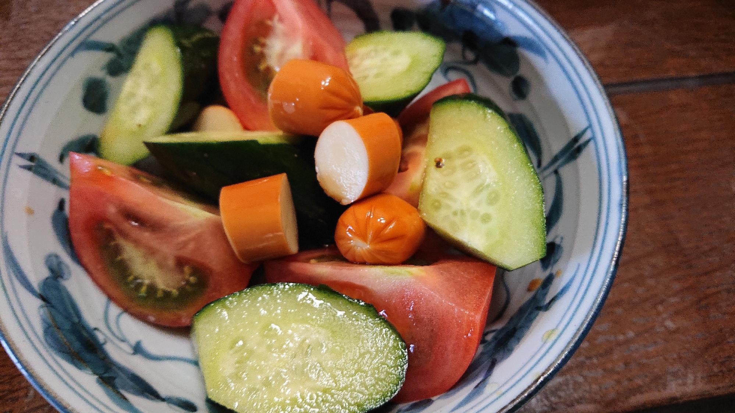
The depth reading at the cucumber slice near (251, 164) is 12.6 centimeters.
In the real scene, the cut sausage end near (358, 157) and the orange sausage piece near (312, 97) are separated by 1.9 centimeters, point to point.
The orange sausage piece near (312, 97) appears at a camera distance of 12.4 centimeters.
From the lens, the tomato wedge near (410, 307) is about 11.8 centimeters away.
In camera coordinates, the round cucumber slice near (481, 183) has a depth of 12.2 centimeters.
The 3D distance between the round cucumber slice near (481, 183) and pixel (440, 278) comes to 2.6 centimeters.
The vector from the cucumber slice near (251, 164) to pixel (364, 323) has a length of 4.9 centimeters.
